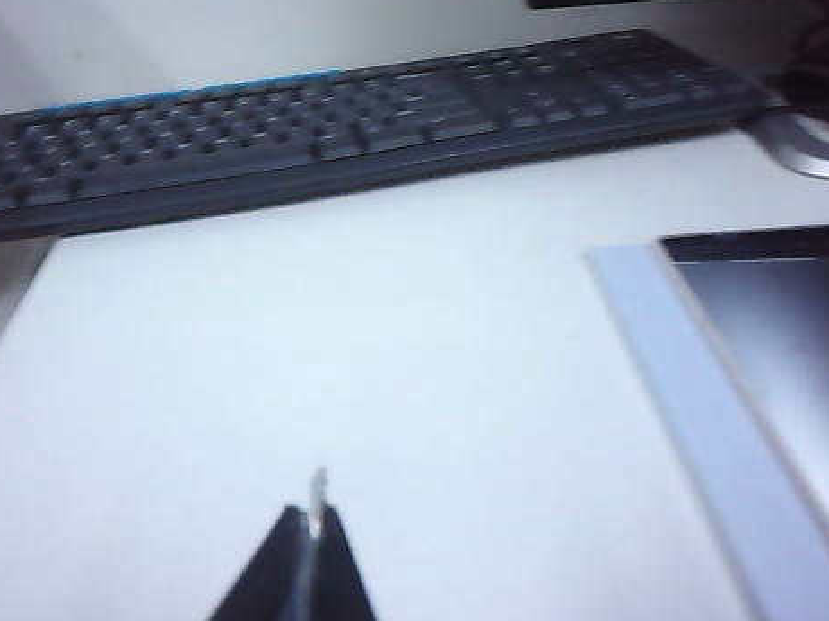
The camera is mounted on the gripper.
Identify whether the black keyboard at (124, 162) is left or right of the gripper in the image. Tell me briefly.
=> Left, as far as I can tell.
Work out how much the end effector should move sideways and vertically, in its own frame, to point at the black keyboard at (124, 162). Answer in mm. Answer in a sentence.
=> Move 127 mm to the left and 96 mm down.
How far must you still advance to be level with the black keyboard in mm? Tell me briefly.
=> About 297 mm.
